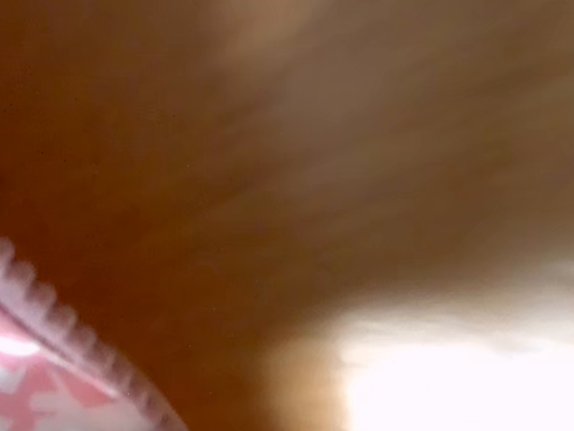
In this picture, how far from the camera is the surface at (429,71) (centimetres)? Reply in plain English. 8.0 cm or so.
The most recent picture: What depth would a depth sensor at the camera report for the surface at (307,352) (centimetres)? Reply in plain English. Depth: 10.6 cm.
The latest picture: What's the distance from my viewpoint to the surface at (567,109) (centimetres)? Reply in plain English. 7.8 cm from the camera.
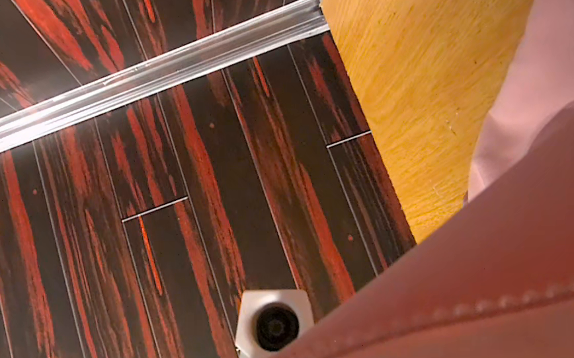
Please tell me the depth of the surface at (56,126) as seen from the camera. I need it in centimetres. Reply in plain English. Close to 67.8 cm.
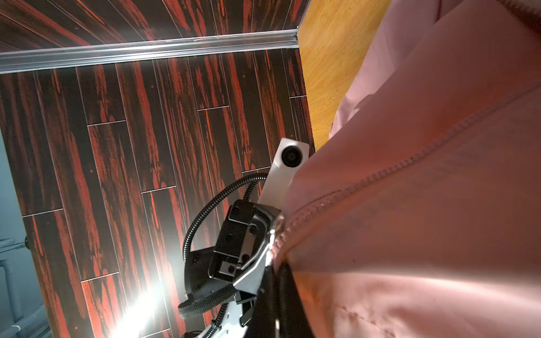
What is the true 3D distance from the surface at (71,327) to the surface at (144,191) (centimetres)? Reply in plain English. It's about 45.9 cm.
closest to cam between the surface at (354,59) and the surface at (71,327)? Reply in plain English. The closer one is the surface at (354,59).
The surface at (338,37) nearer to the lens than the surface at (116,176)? Yes
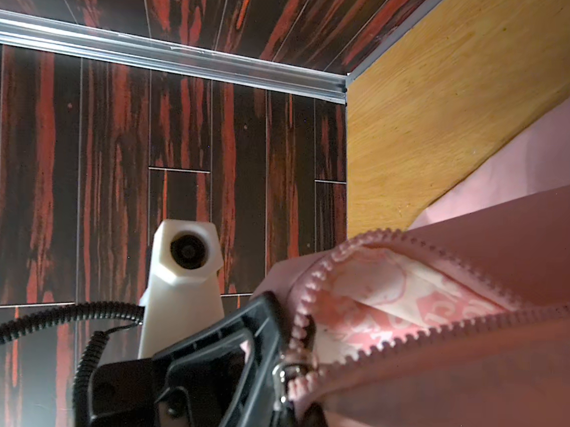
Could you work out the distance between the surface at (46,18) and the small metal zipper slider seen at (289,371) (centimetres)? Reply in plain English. Straight line: 71.1 cm.
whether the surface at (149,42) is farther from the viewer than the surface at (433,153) Yes
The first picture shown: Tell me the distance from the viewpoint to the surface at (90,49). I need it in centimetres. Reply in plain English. 9.4 cm from the camera.
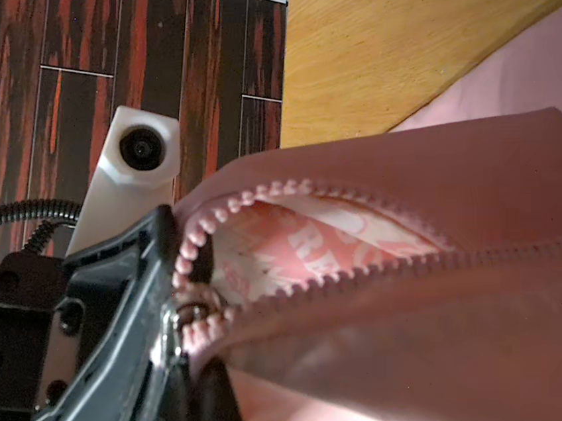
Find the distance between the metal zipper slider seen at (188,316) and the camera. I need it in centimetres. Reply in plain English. Somewhere near 9.4 cm.
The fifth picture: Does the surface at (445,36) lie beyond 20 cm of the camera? Yes
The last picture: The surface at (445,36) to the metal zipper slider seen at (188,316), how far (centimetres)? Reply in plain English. 42.4 cm or so.
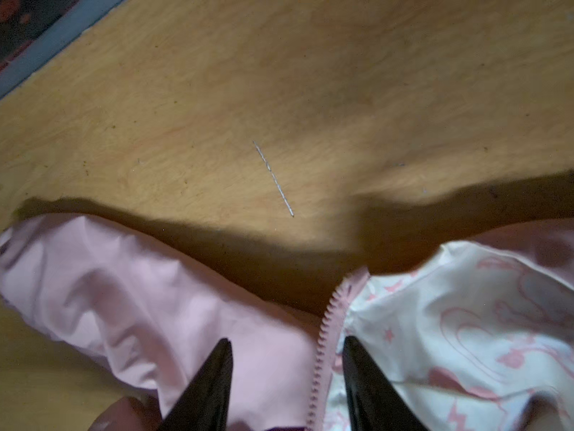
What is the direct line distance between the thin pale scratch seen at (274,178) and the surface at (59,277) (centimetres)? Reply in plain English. The distance is about 22.0 cm.
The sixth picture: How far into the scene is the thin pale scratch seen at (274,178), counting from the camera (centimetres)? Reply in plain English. 16.2 cm.
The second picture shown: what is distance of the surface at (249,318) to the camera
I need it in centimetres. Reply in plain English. 21.3 cm from the camera.
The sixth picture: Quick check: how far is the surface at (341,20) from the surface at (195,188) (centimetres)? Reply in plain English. My estimate is 14.0 cm.
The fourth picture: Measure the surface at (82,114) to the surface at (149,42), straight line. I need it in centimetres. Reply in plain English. Straight line: 16.8 cm.
